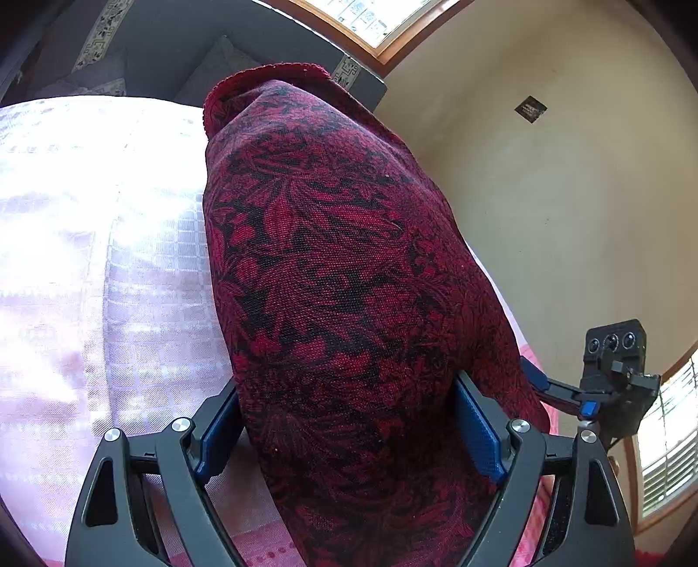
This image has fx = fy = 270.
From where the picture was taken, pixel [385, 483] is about 2.6 in away.
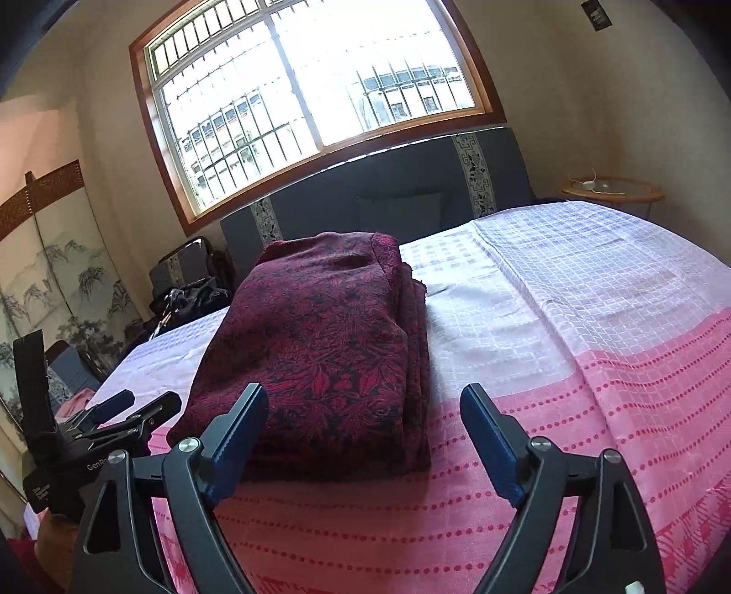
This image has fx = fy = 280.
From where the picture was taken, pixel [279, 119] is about 53.9 in away.
